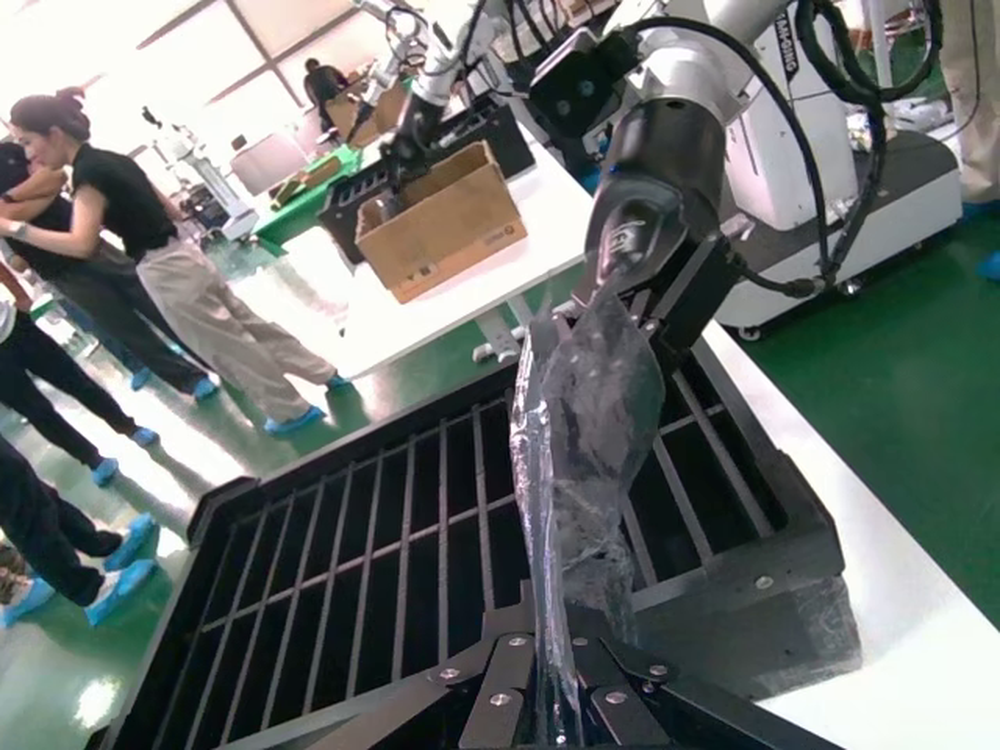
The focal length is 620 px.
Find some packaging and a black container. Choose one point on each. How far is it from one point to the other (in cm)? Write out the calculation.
Packaging: at (460, 219), depth ~ 119.9 cm
Black container: at (341, 574), depth ~ 54.9 cm
Gap across the image ~ 48.4 cm
Depth gap = 119.9 - 54.9 = 65.0 cm
Distance = sqrt(gap across the image**2 + depth gap**2) = sqrt(48.4**2 + 65.0**2) = 81.0 cm
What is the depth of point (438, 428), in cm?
64.6
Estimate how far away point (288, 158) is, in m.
6.682
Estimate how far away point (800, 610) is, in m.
0.370
